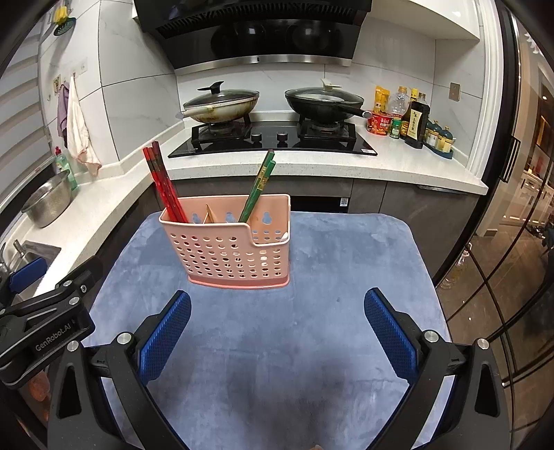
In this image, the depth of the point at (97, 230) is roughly 0.398 meters.
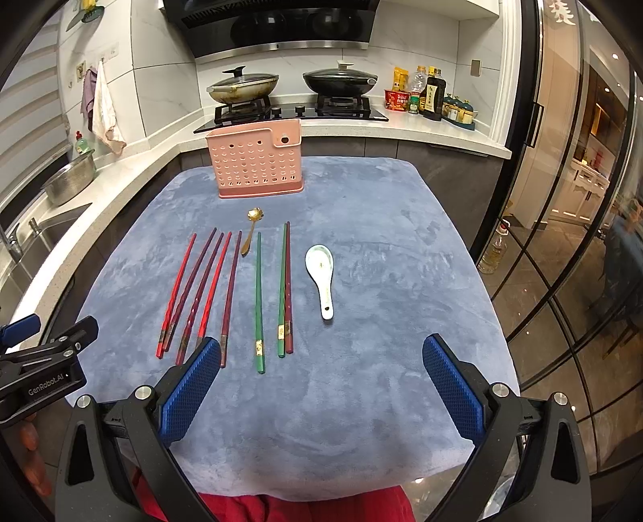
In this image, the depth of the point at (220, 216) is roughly 0.451 meters.
